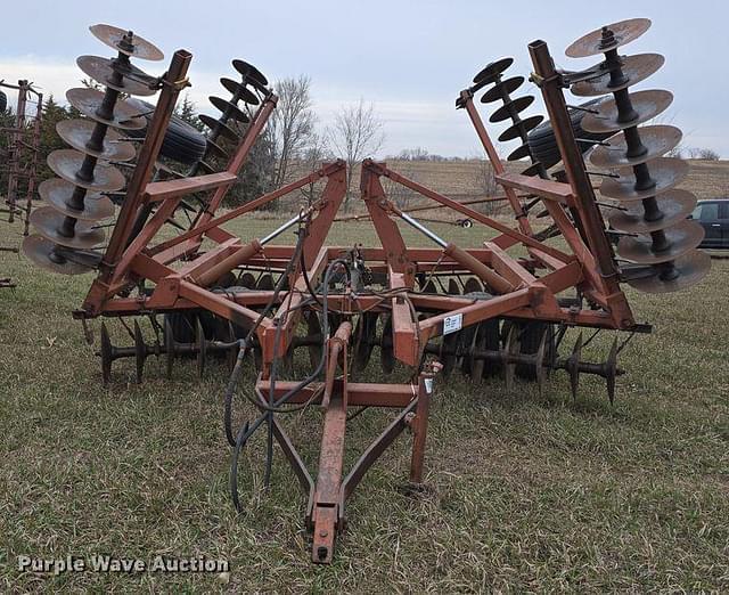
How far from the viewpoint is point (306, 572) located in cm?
221

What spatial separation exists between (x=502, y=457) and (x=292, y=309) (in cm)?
130

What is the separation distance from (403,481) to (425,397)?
47 centimetres

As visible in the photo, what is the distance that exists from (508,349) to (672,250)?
4.07 ft

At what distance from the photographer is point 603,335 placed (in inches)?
248

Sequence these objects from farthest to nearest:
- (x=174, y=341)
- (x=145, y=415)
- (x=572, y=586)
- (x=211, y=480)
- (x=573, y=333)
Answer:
(x=573, y=333) > (x=174, y=341) > (x=145, y=415) > (x=211, y=480) > (x=572, y=586)

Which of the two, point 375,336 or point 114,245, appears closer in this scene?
point 114,245

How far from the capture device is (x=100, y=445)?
3.18 metres

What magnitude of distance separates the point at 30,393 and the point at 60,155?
1.40m

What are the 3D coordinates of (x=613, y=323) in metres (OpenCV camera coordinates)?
(1.47, 0.15, 3.83)

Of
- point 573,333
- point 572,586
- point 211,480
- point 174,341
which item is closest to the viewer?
point 572,586

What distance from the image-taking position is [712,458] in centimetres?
337

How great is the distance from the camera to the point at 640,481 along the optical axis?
3.03m

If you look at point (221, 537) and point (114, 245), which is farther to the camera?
point (114, 245)

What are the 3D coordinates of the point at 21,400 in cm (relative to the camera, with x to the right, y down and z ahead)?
(-196, 59, 369)

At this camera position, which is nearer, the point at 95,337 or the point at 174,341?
the point at 174,341

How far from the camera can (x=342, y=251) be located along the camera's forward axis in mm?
5352

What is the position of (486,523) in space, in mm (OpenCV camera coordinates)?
(484, 894, 2559)

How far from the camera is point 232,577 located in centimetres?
220

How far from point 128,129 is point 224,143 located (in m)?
20.5

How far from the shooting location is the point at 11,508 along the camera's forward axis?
8.32ft

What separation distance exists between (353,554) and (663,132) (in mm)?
2670

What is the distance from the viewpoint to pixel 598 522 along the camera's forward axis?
2617mm
